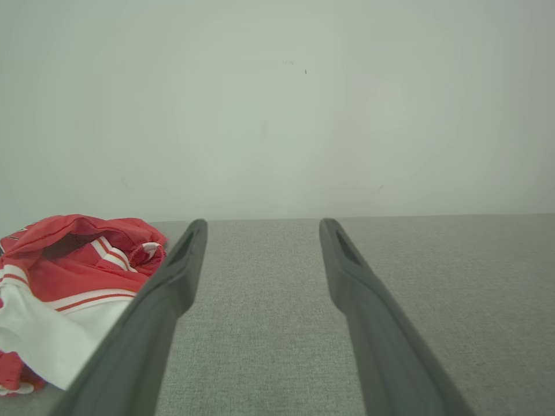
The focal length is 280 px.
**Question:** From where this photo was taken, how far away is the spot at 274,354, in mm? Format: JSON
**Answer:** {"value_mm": 236}

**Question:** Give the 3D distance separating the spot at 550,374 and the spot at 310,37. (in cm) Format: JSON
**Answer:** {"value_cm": 58.3}

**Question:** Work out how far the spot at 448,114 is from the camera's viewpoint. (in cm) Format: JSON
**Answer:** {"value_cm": 60.6}

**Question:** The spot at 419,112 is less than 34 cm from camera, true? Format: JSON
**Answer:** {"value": false}

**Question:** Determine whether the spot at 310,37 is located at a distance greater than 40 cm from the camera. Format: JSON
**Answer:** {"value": true}

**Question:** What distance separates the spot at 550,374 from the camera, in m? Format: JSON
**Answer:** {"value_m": 0.221}

